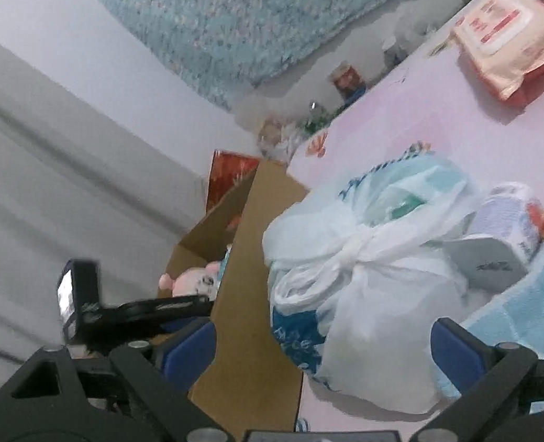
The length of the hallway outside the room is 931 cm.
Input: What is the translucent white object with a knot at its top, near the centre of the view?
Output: It is a tied plastic bag with items inside.
Input: Looking at this photo, what's the depth of the spot at (x=510, y=221) in millimetres? No need to be exact. Answer in a sentence.
Output: Relative to the camera, the spot at (x=510, y=221) sits at a depth of 236 millimetres.
Input: Need depth of the tied white plastic bag at (x=369, y=274) from the camera. In millimetres, please. No need to be exact. Answer in a sentence.
Output: The z-distance from the camera to the tied white plastic bag at (x=369, y=274) is 290 millimetres.
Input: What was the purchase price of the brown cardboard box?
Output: The purchase price of the box cannot be determined from the photo.
Input: Tell me the distance between the camera and point (x=360, y=129). In millimetres, please. No need to be exact. Answer in a sentence.
Output: The z-distance from the camera to point (x=360, y=129) is 568 millimetres.
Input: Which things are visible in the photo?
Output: The photo shows a tied plastic bag, an open cardboard box, several plastic packages, a pale pink surface, a textured light blue material and parts of a dark gripper with blue pads.
Input: Along the viewing direction, how far away is the spot at (x=510, y=37) in millimetres? No need to be exact. Answer in a sentence.
Output: In this image, the depth of the spot at (x=510, y=37) is roughly 284 millimetres.
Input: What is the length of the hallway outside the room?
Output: The length of the hallway outside the room is 931 cm.
